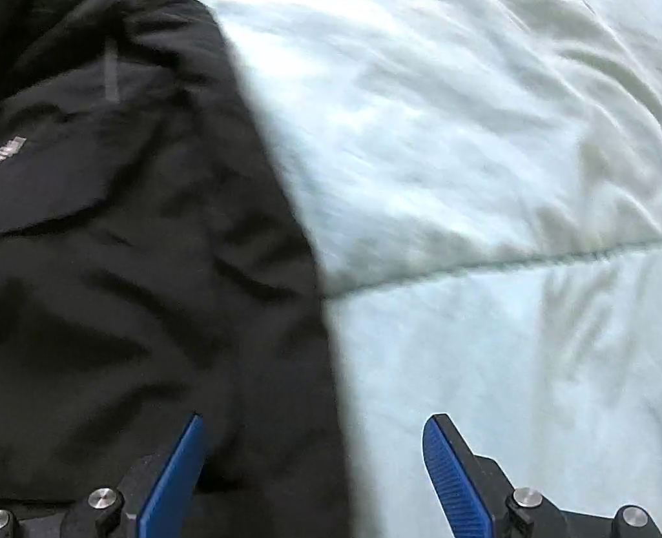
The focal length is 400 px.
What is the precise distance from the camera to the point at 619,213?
18.6 cm

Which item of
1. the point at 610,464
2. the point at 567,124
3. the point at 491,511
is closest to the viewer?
the point at 491,511

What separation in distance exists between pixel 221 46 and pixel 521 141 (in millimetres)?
184

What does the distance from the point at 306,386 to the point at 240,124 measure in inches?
5.34

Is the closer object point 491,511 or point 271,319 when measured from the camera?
point 491,511

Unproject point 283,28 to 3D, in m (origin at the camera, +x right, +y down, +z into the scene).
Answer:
(-0.028, -0.156, 0.222)

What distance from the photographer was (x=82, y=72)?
21.9cm

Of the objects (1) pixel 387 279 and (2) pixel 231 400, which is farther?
(1) pixel 387 279

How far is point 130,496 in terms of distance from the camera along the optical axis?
6.4 centimetres

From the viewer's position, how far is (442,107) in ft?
0.68

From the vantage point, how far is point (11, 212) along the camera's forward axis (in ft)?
0.57

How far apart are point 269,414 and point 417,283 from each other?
9.3cm

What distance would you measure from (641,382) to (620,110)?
6.85 inches

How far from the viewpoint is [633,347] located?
0.562 feet

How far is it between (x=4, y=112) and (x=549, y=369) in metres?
0.39

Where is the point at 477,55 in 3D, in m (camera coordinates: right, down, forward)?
(0.092, -0.136, 0.213)

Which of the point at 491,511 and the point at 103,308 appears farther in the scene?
the point at 103,308

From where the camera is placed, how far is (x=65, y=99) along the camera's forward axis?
0.707 feet

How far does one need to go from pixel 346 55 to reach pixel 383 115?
0.164 ft

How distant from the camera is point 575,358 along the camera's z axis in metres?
0.17

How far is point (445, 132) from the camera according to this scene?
0.20 meters

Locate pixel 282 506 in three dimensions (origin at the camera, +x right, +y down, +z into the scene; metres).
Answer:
(-0.019, 0.096, 0.140)

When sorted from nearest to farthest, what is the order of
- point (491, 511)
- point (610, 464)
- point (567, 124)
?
point (491, 511), point (610, 464), point (567, 124)
